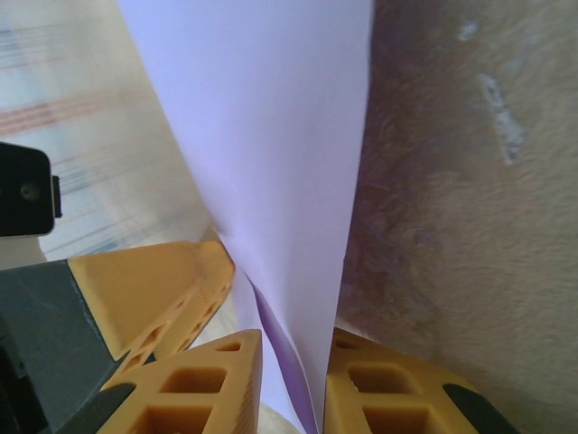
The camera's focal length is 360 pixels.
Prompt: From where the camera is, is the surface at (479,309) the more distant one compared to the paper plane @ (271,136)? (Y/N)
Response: N

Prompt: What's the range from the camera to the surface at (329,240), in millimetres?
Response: 86 mm

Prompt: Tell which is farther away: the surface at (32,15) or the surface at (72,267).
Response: the surface at (32,15)

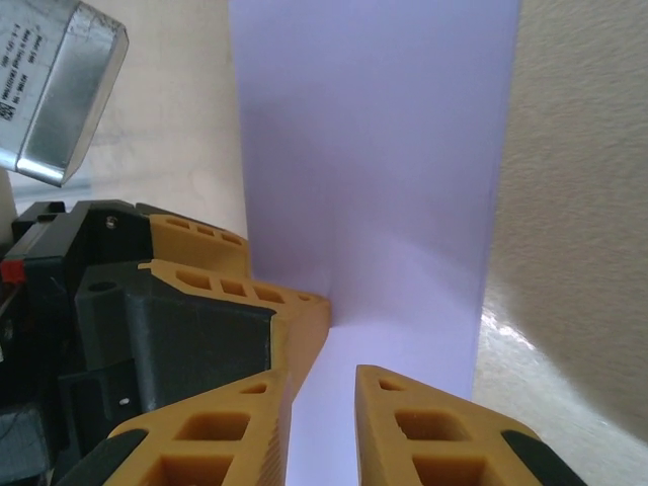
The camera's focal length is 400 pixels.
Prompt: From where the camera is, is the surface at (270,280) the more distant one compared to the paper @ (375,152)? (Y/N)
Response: Y

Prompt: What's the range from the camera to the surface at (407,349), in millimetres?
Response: 126 mm

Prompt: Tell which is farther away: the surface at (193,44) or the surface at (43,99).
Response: the surface at (193,44)

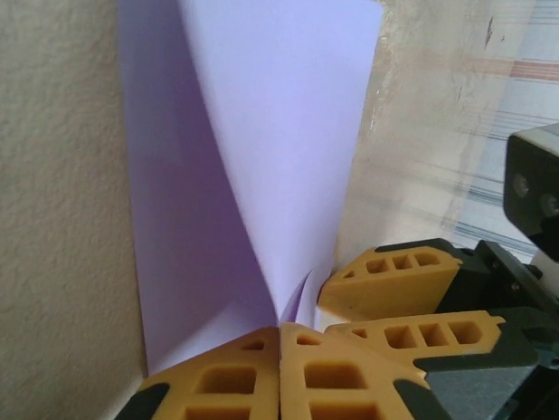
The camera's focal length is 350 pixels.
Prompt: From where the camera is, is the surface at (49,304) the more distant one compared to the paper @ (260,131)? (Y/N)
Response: N

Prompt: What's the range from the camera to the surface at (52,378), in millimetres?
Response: 65 mm

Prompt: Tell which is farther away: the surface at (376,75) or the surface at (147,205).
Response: the surface at (376,75)

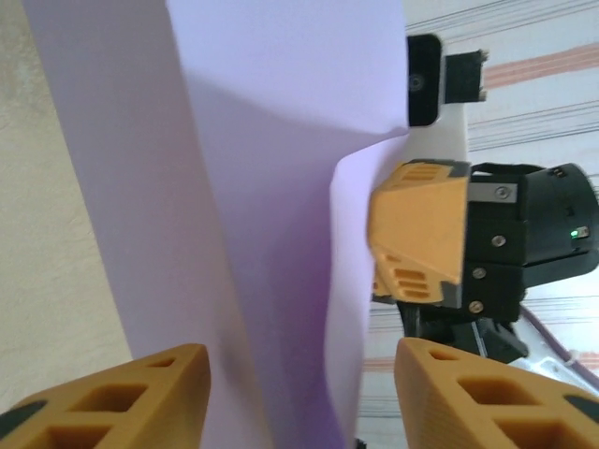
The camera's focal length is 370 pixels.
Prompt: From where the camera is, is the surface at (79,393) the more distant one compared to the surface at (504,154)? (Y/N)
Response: N

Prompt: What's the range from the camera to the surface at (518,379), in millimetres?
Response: 68 mm

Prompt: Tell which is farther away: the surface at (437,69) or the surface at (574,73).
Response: the surface at (574,73)

